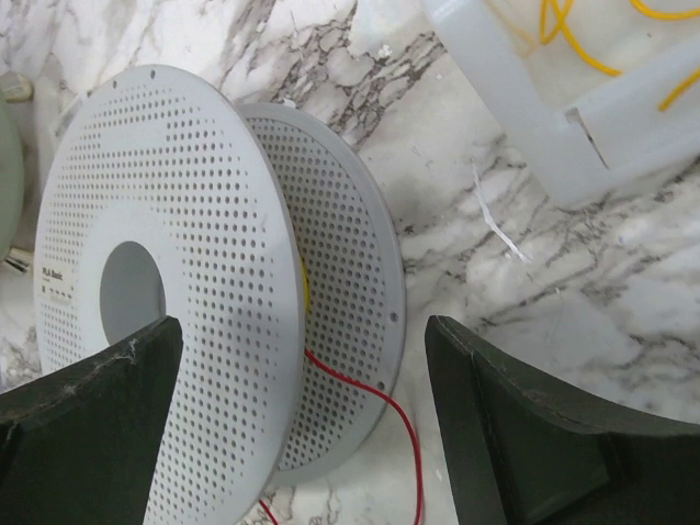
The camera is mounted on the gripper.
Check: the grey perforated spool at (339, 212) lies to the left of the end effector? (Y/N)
N
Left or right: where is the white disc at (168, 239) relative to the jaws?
Left
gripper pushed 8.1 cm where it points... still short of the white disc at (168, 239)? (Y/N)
N
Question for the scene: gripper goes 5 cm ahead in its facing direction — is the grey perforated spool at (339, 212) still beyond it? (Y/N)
Y
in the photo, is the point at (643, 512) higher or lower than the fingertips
Lower
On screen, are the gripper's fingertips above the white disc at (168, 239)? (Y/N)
N
